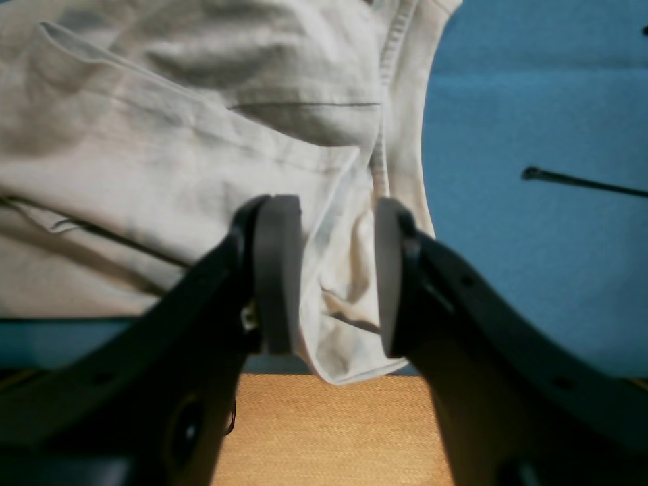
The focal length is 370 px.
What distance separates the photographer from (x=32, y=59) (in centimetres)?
18.8

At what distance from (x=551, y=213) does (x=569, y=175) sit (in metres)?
0.02

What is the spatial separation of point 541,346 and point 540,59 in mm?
191

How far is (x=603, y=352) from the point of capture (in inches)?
8.02

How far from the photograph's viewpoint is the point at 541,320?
0.20 meters

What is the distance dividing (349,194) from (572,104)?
12.8 cm

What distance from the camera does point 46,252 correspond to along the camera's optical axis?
0.20m

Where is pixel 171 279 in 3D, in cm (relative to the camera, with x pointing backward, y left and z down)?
(-19.8, 8.0, 1.9)

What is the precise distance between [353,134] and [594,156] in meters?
0.13

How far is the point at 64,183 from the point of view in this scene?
19.1 centimetres

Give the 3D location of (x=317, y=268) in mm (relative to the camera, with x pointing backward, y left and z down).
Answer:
(-191, 3, 13)

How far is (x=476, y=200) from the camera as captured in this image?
0.20 meters

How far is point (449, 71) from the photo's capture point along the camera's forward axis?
0.19m

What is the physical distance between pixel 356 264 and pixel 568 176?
0.408ft

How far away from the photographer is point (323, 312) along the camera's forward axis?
0.19m

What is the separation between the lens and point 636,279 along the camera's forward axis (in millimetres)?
200

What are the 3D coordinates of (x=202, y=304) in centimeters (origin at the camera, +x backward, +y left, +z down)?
(-7.3, 2.4, 1.2)

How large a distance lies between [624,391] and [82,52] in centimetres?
24.0
